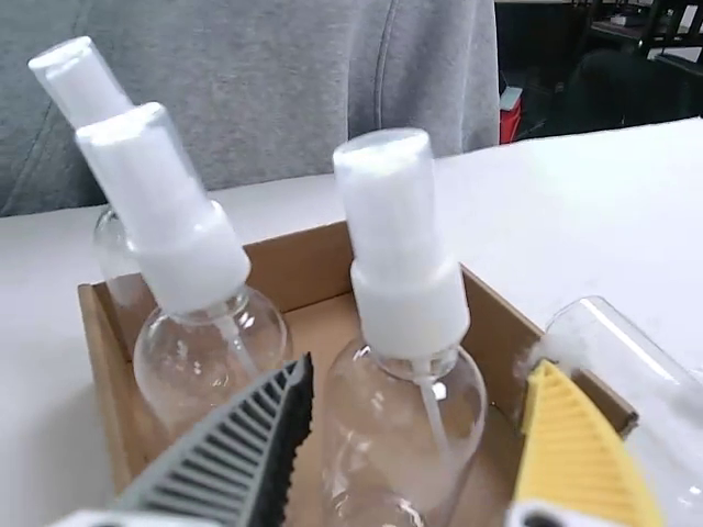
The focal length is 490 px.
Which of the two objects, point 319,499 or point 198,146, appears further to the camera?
point 198,146

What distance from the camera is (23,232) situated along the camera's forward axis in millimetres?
381

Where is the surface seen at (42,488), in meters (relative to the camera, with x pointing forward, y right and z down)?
(0.216, -0.136, 0.098)

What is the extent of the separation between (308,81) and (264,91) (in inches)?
1.57

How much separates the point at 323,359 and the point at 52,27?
0.963 ft

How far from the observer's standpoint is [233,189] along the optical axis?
450mm

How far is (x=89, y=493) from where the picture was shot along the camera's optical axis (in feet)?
0.707

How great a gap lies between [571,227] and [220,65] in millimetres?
305

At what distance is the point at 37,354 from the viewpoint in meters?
0.283

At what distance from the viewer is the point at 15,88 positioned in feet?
1.159

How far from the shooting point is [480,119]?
0.548m

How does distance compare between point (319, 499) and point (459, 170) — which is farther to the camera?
point (459, 170)

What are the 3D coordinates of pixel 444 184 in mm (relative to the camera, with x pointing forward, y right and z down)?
(462, 83, -74)

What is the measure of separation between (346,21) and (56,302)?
0.308m

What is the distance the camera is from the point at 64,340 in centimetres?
29.1

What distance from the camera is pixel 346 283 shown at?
0.298 meters

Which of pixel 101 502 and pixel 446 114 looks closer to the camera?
pixel 101 502
